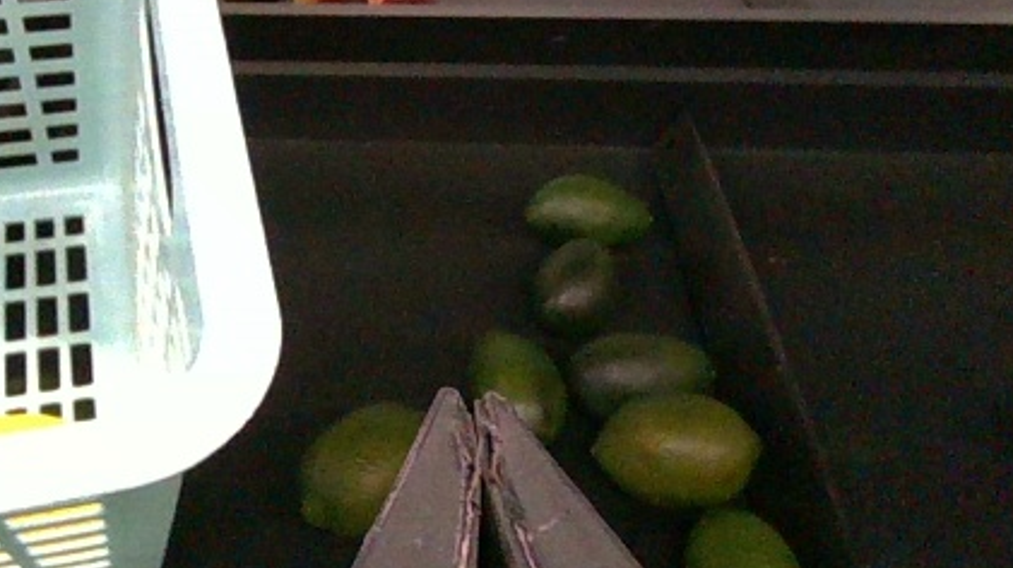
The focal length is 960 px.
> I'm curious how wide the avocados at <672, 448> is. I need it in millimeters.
83 millimeters
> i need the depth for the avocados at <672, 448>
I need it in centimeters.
53.0 centimeters
